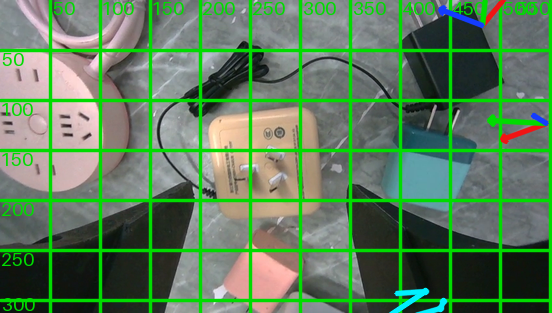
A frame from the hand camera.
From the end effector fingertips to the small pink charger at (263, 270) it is 7.3 centimeters.
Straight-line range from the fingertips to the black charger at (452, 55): 12.5 centimeters.
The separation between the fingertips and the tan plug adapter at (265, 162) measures 1.6 centimeters.
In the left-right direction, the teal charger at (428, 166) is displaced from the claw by 9.1 centimeters to the right.
